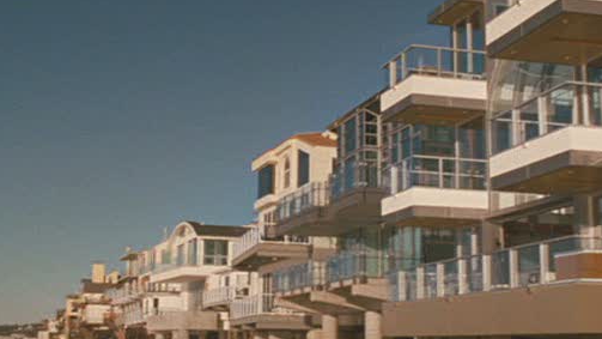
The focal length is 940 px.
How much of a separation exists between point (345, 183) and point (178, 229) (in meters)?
31.7

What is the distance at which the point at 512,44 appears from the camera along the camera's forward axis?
21.3 metres

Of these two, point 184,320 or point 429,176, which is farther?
point 184,320

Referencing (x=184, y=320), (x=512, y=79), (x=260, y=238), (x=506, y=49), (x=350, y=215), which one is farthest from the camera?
(x=184, y=320)

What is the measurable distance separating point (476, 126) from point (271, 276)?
14.7 meters

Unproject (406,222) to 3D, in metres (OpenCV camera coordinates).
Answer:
(3.00, 1.50, 26.72)

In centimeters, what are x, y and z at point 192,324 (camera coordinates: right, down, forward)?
(-590, 835, 5084)

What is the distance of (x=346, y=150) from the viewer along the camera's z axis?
3782 centimetres

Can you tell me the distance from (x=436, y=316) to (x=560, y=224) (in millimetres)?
3779

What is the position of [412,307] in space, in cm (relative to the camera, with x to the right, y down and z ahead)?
(287, 355, 2426)

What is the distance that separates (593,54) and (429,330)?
7.66 meters

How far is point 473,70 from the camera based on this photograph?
27528 millimetres

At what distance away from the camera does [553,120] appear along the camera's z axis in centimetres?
1995

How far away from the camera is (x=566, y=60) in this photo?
2207 cm

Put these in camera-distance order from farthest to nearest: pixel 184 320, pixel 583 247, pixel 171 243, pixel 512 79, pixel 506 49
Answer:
pixel 171 243, pixel 184 320, pixel 512 79, pixel 506 49, pixel 583 247

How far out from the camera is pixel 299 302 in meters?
33.8

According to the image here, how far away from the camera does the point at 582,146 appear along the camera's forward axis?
18.5 meters

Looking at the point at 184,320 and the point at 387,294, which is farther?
the point at 184,320

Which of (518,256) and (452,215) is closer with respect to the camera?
(518,256)

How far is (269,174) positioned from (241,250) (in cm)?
710

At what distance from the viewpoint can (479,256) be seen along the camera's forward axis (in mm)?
21175

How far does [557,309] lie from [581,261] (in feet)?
3.29

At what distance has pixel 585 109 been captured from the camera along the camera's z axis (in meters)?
19.5
